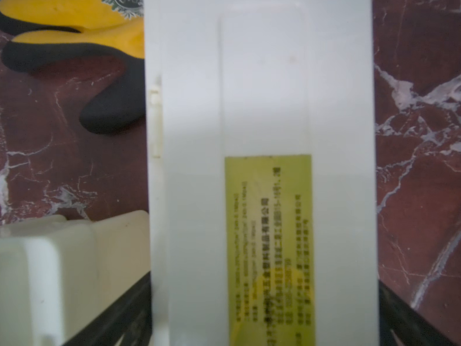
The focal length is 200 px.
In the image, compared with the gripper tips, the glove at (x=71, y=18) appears higher.
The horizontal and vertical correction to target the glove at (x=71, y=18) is 140 mm to the left and 115 mm up.
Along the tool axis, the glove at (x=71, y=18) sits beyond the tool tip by 114 mm.
